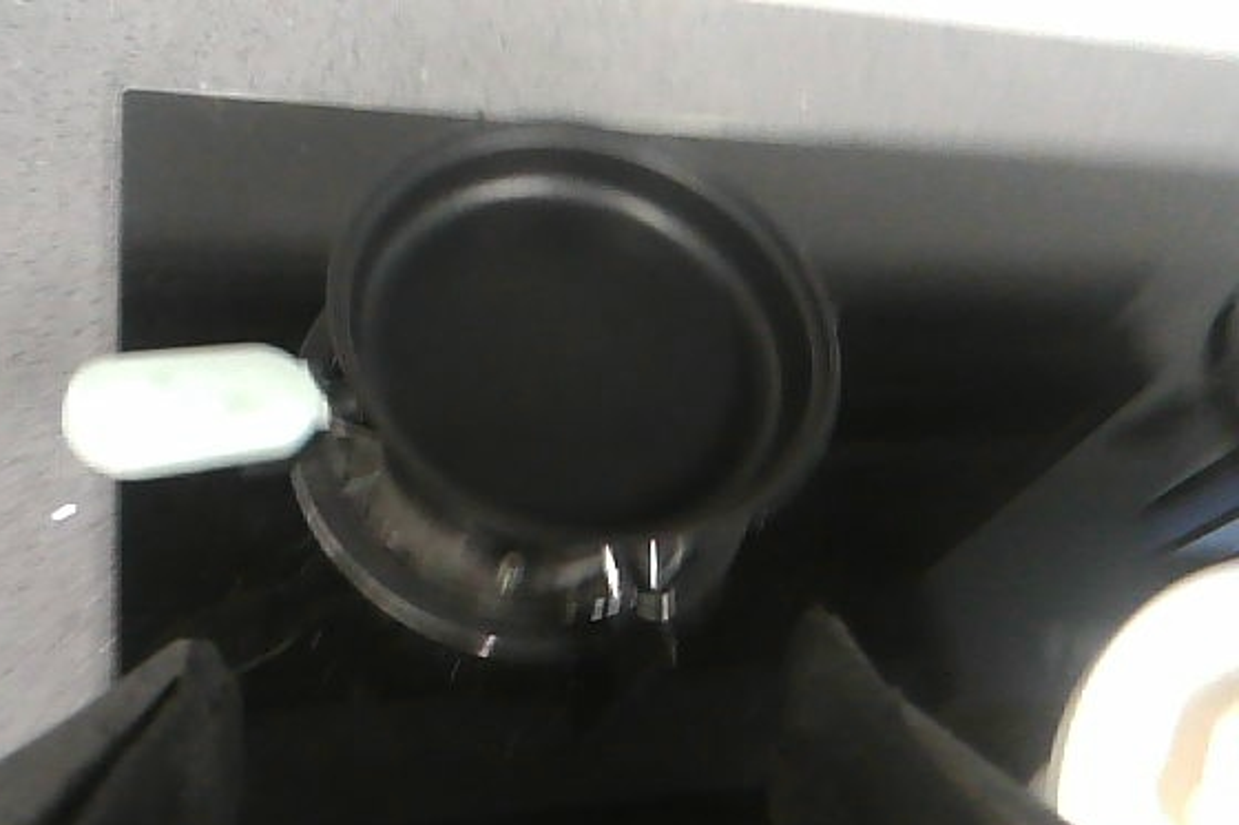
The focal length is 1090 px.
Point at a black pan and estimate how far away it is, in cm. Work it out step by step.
Location: (587, 352)
Edges: (338, 358), (824, 303)
Apparent span = sqrt((824 - 338)^2 + (358 - 303)^2) = 489 px
True span ≈ 16.2 cm
Depth = focal length * true span / apparent span = 1090 * 16.2 / 489 = 36.1 cm
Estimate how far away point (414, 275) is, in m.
0.36
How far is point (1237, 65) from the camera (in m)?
0.67
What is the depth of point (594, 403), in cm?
35.6
